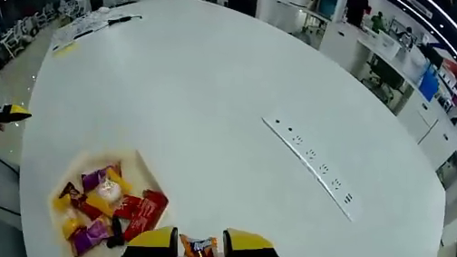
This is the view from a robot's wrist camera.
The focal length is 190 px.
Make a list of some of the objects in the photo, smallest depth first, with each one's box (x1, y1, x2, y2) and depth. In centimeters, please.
1. purple candy: [71, 230, 95, 257]; 22.0 cm
2. yellow candy: [62, 211, 85, 240]; 22.8 cm
3. purple candy: [86, 219, 110, 245]; 22.9 cm
4. yellow candy: [53, 194, 71, 213]; 24.7 cm
5. red candy: [124, 190, 168, 242]; 25.1 cm
6. yellow candy: [86, 192, 113, 217]; 25.5 cm
7. red candy: [113, 194, 142, 220]; 26.2 cm
8. white round candy: [98, 181, 122, 204]; 26.6 cm
9. purple candy: [82, 168, 107, 193]; 27.9 cm
10. yellow candy: [107, 168, 132, 194]; 28.6 cm
11. white power strip: [262, 114, 360, 222]; 36.4 cm

